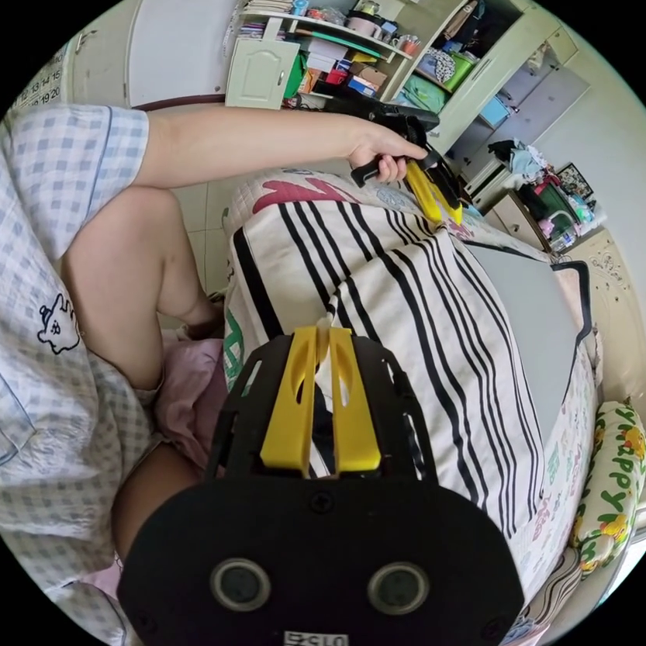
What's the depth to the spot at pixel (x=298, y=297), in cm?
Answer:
about 19.2 centimetres
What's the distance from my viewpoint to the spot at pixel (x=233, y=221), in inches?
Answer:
about 10.2 inches
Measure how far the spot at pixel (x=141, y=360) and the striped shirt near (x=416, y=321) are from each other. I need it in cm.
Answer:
about 38.8 centimetres
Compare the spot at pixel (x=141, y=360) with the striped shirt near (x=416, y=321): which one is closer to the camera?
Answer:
the striped shirt near (x=416, y=321)
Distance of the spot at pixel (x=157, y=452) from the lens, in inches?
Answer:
about 11.3 inches
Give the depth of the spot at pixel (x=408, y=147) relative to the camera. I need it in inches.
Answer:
about 9.4 inches
